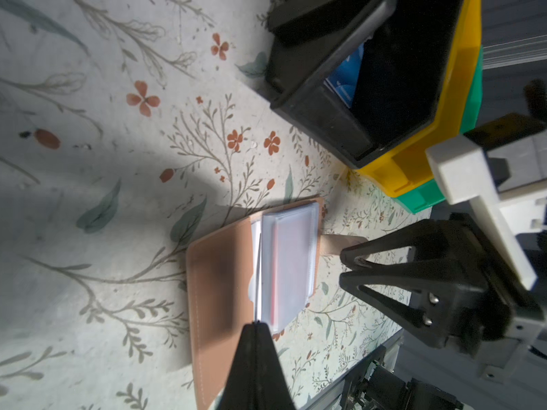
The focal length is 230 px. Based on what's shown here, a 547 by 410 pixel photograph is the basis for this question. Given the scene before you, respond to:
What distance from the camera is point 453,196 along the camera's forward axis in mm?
147

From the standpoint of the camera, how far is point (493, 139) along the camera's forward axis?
0.441ft

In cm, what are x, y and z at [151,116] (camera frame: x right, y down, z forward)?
(-6.1, -4.2, 11.0)

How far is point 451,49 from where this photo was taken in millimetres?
190

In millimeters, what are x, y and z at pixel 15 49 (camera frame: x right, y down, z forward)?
(-91, -52, 74)

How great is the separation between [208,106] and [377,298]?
18.7 centimetres

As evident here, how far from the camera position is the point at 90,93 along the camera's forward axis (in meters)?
0.091

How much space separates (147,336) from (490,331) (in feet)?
0.673

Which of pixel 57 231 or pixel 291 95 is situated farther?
pixel 291 95

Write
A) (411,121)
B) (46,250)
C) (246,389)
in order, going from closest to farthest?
(246,389) < (46,250) < (411,121)

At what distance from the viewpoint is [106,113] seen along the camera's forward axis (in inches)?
3.80

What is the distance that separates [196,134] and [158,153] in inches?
0.97

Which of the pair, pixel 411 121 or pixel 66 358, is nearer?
pixel 66 358

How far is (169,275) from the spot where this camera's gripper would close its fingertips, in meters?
0.066

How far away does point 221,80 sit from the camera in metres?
0.135

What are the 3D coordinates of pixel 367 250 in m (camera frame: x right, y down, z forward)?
(0.082, 0.038, 0.212)

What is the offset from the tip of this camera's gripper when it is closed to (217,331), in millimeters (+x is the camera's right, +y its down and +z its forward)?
(-28, 28, 57)

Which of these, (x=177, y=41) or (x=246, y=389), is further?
(x=177, y=41)

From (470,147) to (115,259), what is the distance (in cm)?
20.0

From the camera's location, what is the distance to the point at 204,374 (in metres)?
0.146

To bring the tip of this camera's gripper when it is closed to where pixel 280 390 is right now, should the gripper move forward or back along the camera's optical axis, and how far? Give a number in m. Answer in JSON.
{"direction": "back", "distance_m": 0.031}

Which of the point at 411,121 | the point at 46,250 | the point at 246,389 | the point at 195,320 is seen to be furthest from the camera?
the point at 411,121

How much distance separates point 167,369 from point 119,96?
0.151 metres

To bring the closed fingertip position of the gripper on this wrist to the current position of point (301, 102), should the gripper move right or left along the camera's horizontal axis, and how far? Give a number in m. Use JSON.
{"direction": "right", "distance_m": 0.024}

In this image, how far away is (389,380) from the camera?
448mm

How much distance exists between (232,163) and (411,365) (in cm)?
82.1

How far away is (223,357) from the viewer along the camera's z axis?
157 mm
